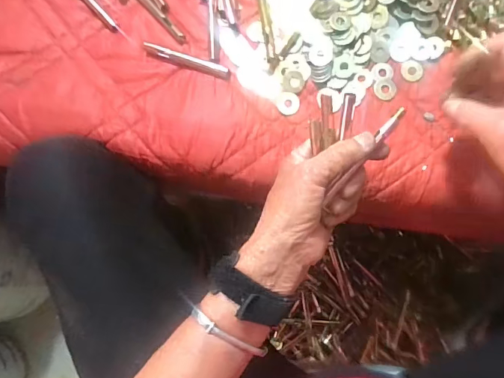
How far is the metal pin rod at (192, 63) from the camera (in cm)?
42.4
